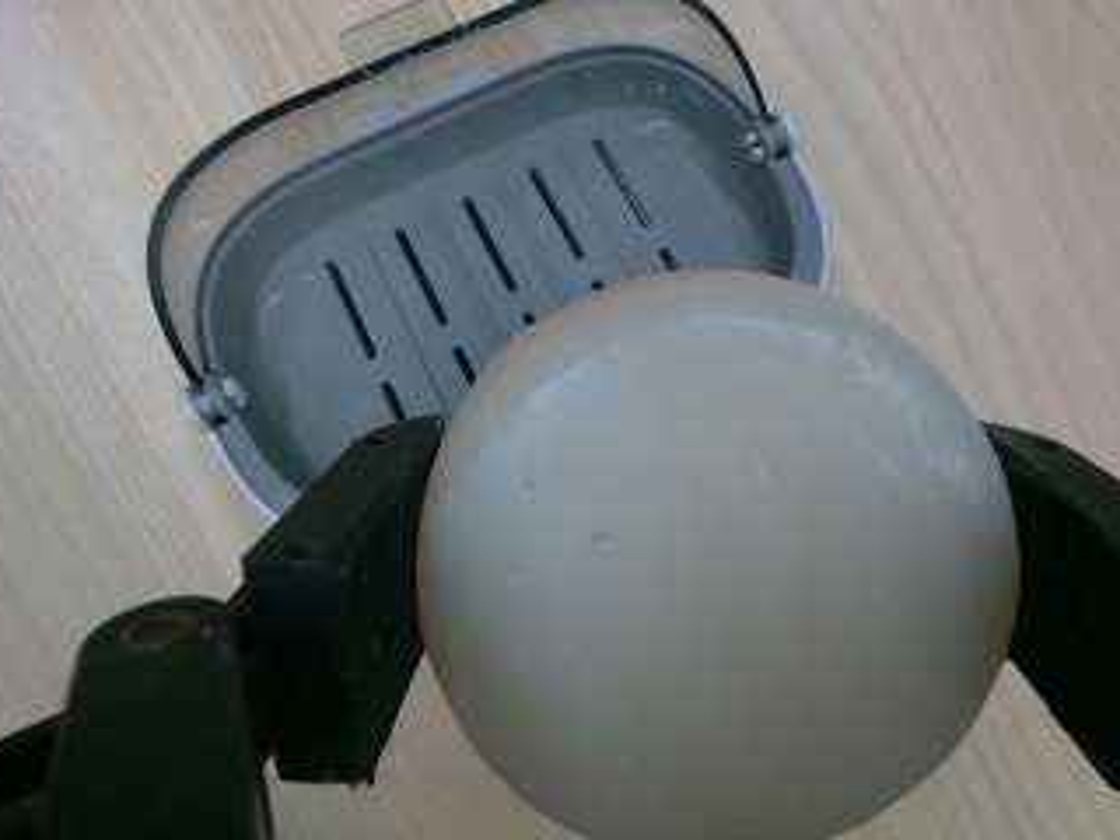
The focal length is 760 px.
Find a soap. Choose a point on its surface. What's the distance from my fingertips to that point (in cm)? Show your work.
Where the fingertips would meet: at (692, 463), depth ≈ 11.2 cm
Soap: at (715, 547), depth ≈ 7.4 cm
Forward = object depth - fingertip depth = 7.4 - 11.2 = -3.8 cm
Right of the fingertips ≈ -0.1 cm
Down from the fingertips ≈ 0.6 cm
Distance = √(forward² + right² + down²) = √((-3.8)² + (-0.1)² + 0.6²) = 3.8 cm
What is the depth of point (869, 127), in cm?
21.4
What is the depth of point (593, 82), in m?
0.18
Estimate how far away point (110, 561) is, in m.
0.19
